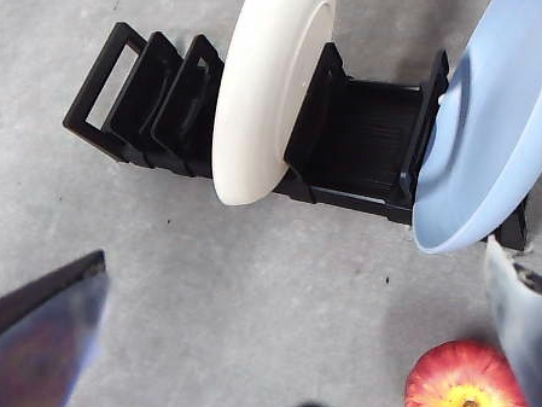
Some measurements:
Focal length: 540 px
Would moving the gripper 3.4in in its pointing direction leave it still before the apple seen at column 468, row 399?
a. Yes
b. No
a

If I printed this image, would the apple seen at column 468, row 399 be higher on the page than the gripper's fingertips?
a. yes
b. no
b

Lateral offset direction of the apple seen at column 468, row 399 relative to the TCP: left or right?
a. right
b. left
a

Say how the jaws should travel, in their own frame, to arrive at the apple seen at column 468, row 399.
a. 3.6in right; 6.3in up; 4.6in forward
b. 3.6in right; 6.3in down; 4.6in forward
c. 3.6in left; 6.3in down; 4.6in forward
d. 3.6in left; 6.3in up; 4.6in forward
b

